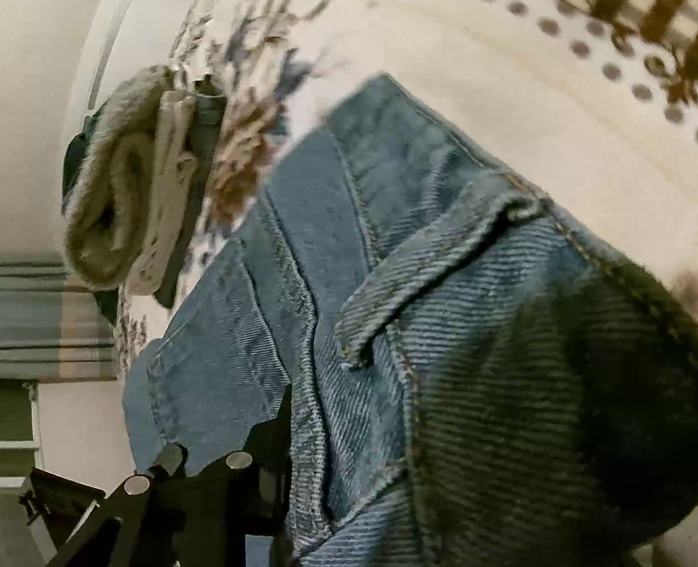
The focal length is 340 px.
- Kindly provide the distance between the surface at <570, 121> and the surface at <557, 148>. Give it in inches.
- ~0.7 in.
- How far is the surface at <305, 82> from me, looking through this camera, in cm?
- ~26.3 cm.
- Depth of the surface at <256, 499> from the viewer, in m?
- ~0.068 m.
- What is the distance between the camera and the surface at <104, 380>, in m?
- ~1.509 m.
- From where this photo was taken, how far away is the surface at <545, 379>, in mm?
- ~68 mm.
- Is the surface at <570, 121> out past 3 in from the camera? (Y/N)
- Y.
